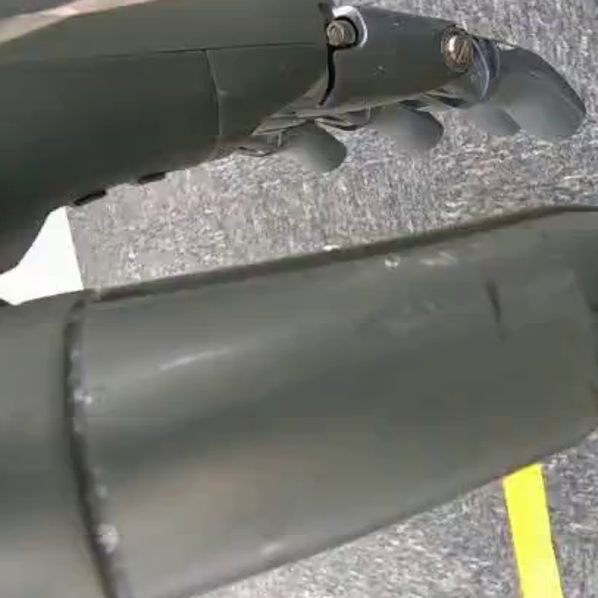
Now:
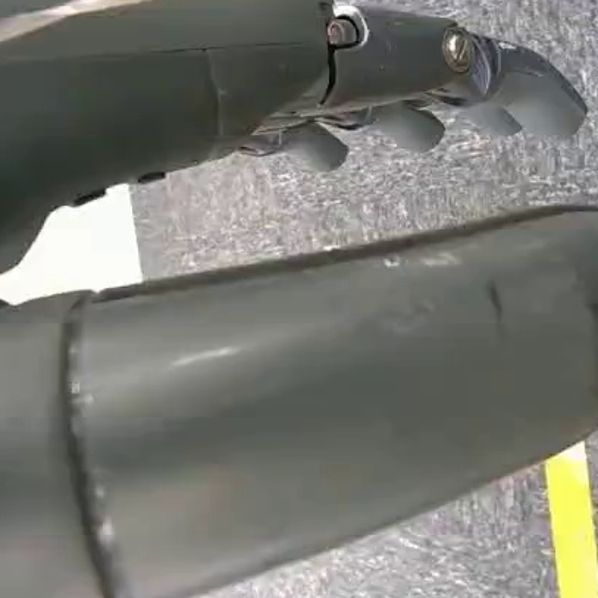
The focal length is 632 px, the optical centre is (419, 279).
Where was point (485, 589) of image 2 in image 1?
[444, 552]
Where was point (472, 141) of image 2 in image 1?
hidden
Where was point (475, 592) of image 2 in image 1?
[434, 557]
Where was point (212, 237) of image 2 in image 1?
[151, 226]
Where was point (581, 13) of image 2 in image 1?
out of view
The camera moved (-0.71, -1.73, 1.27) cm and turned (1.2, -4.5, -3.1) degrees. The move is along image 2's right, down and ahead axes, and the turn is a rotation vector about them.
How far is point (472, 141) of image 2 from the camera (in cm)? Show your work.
In image 1: hidden, so can't triangulate
Estimated depth ≈ 70.7 cm
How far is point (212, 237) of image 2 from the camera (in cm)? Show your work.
In image 1: (151, 226)
Lens distortion: small
Without the rotation = (151, 226) rotated by (-1.2, 4.5, 3.1) degrees = (211, 228)
Parallax in y = 228 - 237 = -9 px, too small to triangulate
Estimated depth ≈ 113.9 cm
